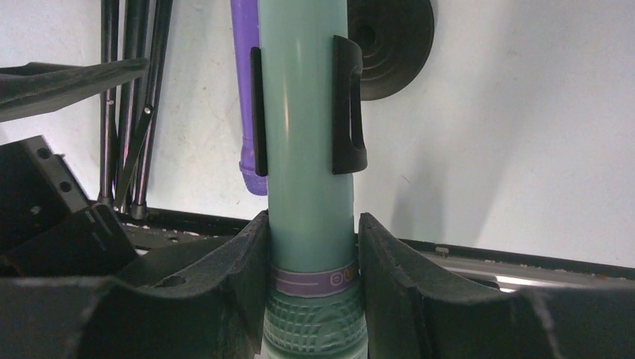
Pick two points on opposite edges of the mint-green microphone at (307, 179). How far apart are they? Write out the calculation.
True span ~ 3.1 cm
Edges: (267, 180), (352, 178)
Span in the image = sqrt((352 - 267)**2 + (180 - 178)**2) = 85 px
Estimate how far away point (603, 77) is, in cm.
26.2
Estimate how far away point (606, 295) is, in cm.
3.4
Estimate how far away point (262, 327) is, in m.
0.120
